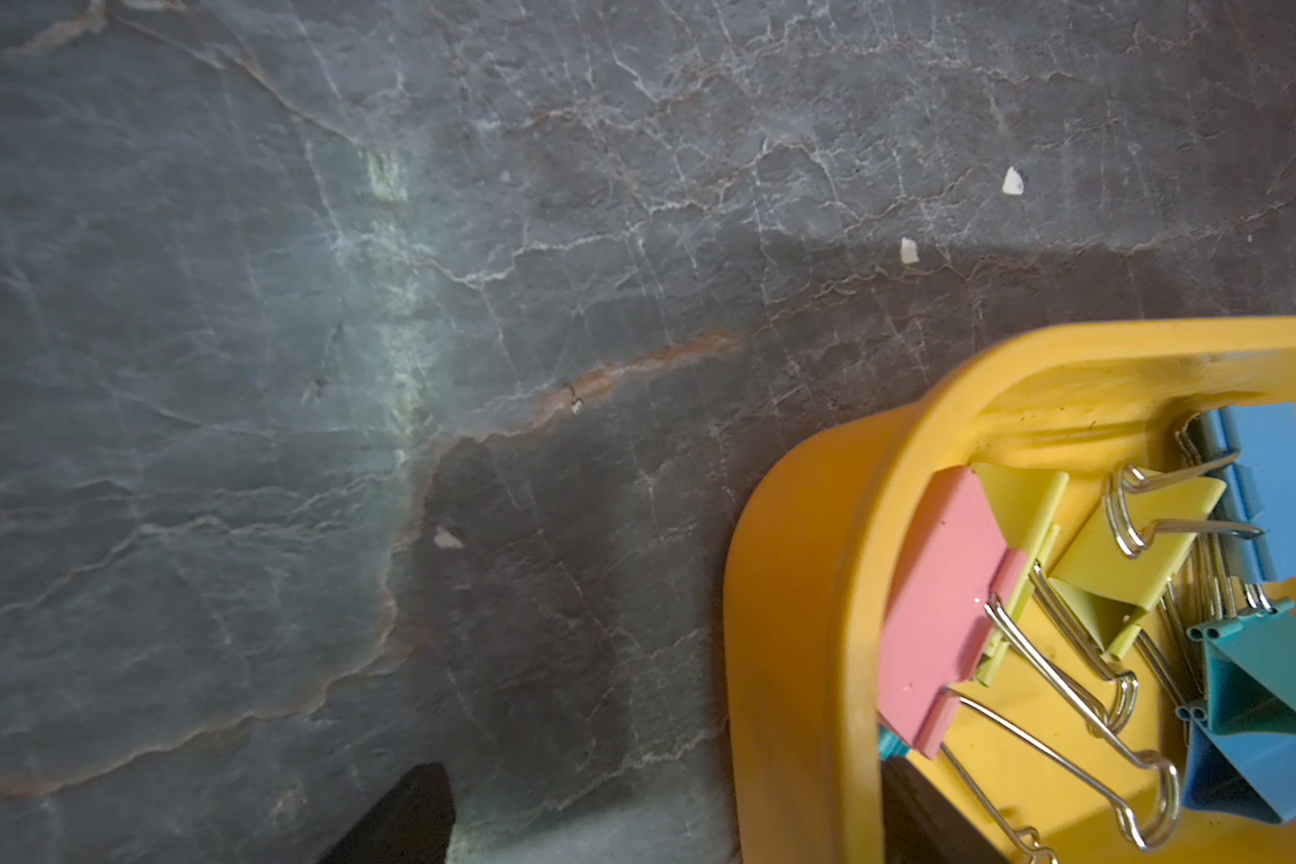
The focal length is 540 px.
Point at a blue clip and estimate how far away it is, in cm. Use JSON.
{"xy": [1257, 776], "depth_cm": 16.8}
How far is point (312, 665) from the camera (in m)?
0.11
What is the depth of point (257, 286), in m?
0.11
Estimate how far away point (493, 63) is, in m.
0.12
